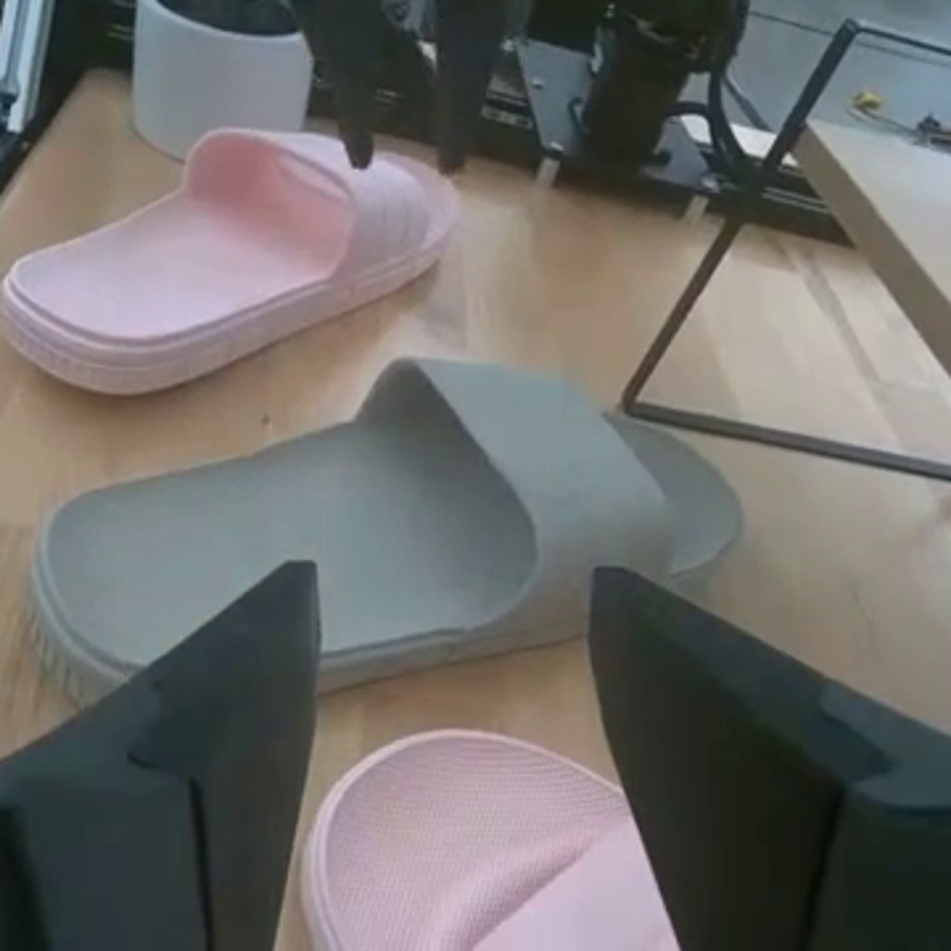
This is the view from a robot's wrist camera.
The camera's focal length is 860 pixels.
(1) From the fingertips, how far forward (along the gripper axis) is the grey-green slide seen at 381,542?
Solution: It's 16.5cm.
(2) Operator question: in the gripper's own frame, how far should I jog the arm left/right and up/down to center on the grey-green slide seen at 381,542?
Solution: It's 1.0cm to the left and 6.8cm down in the gripper's frame.
